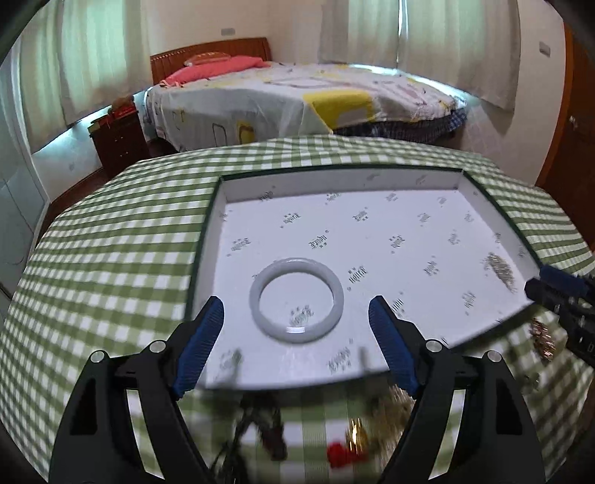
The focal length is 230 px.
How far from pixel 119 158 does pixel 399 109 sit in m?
2.030

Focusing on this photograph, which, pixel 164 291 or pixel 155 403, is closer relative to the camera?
pixel 155 403

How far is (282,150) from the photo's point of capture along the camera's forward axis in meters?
0.375

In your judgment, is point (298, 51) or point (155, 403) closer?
point (155, 403)

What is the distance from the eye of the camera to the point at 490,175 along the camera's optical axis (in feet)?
1.046

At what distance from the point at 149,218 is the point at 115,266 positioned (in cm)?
8.1

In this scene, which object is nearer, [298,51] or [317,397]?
[317,397]

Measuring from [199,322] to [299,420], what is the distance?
91mm

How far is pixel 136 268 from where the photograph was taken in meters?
0.196

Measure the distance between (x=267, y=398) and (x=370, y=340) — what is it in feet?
0.265

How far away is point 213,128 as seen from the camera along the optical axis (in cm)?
71.6

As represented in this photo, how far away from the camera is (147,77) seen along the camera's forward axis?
4.413 ft

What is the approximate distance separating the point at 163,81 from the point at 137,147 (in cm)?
63.6

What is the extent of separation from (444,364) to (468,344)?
119 mm

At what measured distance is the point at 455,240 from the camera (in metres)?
0.211

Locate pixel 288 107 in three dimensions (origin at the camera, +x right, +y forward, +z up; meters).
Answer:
(-0.020, 0.435, 0.287)

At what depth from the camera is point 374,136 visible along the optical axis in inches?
21.77

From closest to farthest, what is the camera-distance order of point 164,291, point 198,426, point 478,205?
point 198,426
point 164,291
point 478,205

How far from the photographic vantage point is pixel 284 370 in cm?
13.5

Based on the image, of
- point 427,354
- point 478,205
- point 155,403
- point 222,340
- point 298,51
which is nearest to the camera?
point 155,403

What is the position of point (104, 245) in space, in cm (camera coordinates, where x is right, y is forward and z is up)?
(-24.9, 22.1, -0.5)

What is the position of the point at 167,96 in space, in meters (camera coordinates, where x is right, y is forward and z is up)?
(-0.808, 1.046, 0.901)

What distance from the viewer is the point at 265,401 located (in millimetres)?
119
